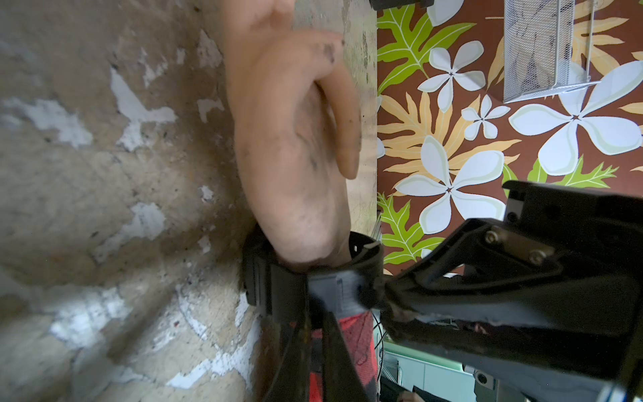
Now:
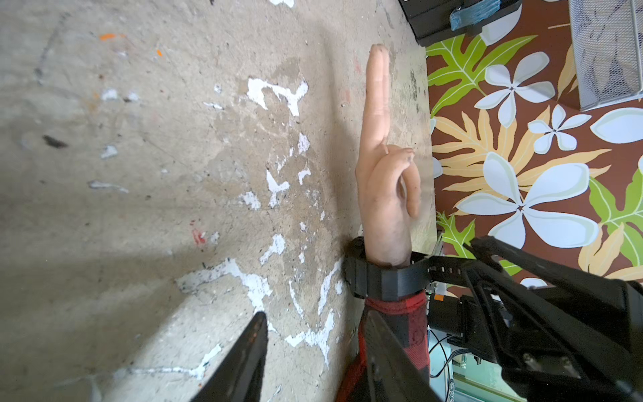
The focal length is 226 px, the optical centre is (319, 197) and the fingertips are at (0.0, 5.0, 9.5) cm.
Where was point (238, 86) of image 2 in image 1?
out of view
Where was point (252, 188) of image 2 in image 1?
[60, 95]
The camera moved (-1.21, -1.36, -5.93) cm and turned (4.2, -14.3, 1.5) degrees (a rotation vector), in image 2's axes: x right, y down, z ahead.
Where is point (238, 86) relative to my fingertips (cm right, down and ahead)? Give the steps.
Same point in image 1: out of view, so can't triangulate
Depth by eye ≈ 13.0 cm
Right of the camera ≈ -4.7 cm
Down from the camera ≈ -6.0 cm
Offset = (right, down, depth) − fingertips = (-4.7, -6.0, 13.0) − (0.0, 5.0, 9.5) = (-4.7, -11.0, 3.5) cm
Would closing now pinch that exact spot? no
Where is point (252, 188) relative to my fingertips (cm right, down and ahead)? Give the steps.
Same point in image 1: (60, 95)
Lens distortion: small
Corrected for the turn = (60, 95) rotated by (-4.2, 14.3, -1.5) degrees = (166, 137)
Disparity in x = 166 − 252 = -86 px
Pixels from centre = 166 − 319 = -153 px
Depth = (focal length × move right − pixels from centre × move ahead) ÷ disparity = (226 × (-1.21) − (-153) × (-5.93)) ÷ (-86) = (-273.46 − 907.29) ÷ (-86) = -1180.75 ÷ (-86) = 13.7 cm
Right of the camera = (x − centre x) × depth ÷ focal length = (252 − 319) × 13.7 ÷ 226 = -4.1 cm
Down from the camera = (y − centre y) × depth ÷ focal length = (188 − 197) × 13.7 ÷ 226 = -0.5 cm
Offset = (right, down, depth) − fingertips = (-4.1, -0.5, 13.7) − (0.0, 5.0, 9.5) = (-4.1, -5.5, 4.2) cm
Would closing now pinch that exact spot? no
